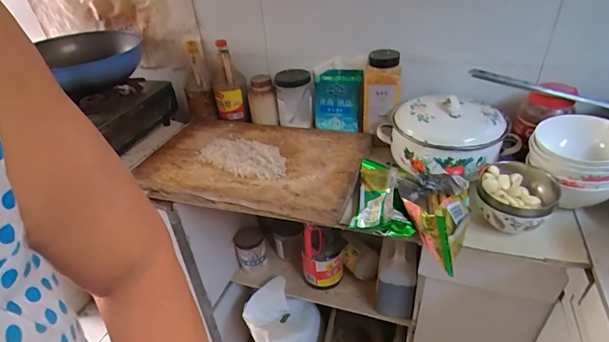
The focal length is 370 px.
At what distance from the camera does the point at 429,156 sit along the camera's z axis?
2.242 ft

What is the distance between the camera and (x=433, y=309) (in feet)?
3.000

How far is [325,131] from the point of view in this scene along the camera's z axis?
870 mm

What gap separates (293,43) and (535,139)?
1.895ft

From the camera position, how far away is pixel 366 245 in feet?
3.528

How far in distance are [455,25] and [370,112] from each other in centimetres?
29.2

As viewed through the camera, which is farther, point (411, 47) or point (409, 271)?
point (409, 271)

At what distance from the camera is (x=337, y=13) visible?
0.703 metres

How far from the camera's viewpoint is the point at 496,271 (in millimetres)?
671

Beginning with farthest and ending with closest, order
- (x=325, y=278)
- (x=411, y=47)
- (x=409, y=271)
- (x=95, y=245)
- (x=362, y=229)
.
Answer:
1. (x=325, y=278)
2. (x=409, y=271)
3. (x=411, y=47)
4. (x=362, y=229)
5. (x=95, y=245)

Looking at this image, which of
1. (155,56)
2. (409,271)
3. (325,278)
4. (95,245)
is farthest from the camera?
(155,56)

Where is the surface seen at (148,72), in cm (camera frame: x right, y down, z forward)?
(-49.1, -31.3, 115.5)

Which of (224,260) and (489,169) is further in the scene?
(224,260)

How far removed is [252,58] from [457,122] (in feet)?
1.829

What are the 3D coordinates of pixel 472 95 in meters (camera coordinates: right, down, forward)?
(0.353, -0.159, 0.769)

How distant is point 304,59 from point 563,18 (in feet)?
1.783

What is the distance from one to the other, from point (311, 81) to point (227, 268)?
604 millimetres

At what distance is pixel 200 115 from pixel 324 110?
36.1 centimetres

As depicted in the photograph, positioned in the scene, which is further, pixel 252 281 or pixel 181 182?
pixel 252 281

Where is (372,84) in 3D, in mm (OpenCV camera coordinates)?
(148, -190, 800)

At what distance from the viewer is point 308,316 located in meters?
1.067

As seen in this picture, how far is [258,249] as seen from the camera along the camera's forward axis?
106.2 cm

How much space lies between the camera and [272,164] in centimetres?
76.3
